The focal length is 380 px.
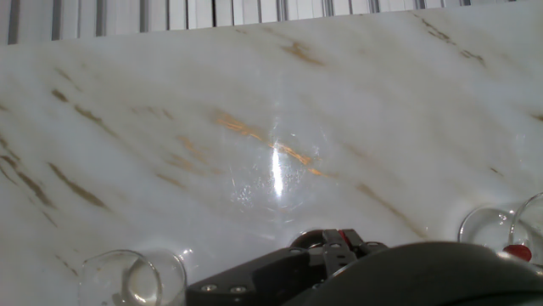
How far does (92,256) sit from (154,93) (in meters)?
0.16

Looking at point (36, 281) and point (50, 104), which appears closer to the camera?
point (36, 281)

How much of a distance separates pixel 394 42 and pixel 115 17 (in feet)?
0.91

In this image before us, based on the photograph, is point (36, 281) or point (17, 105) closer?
point (36, 281)

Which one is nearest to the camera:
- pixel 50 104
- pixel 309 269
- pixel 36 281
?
pixel 309 269

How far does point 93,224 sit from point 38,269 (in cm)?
6.1

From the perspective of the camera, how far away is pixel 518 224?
338mm

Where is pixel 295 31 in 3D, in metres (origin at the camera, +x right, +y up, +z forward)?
(0.018, 0.120, 0.377)

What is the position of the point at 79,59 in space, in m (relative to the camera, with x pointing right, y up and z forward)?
(-0.194, 0.094, 0.380)

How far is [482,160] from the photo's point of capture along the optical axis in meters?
0.35

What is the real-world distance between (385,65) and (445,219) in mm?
151

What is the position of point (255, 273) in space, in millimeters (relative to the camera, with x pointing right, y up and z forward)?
(-7, -36, 118)

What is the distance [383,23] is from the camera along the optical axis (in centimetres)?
37.6

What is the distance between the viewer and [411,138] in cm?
35.5

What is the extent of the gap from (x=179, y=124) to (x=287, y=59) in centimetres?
12.1

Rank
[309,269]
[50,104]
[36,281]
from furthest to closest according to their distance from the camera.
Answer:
[50,104] > [36,281] > [309,269]

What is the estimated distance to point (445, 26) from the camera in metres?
0.37

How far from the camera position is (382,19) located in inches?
14.82

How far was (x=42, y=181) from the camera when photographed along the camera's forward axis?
0.36 meters

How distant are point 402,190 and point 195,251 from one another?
7.60 inches

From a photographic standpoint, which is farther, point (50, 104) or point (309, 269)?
point (50, 104)

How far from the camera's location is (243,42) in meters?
0.38

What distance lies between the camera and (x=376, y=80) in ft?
1.20
